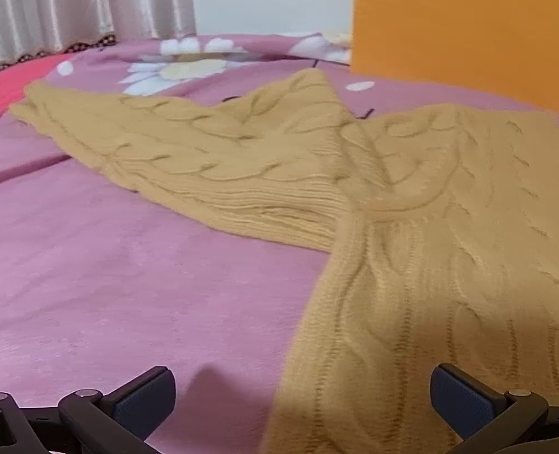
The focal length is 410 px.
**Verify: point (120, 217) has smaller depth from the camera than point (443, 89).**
yes

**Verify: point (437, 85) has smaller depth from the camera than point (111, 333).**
no

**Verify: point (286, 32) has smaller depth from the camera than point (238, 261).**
no

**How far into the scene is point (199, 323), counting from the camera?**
7.4 inches

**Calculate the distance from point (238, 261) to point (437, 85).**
12.5 inches

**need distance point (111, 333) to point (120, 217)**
3.9 inches

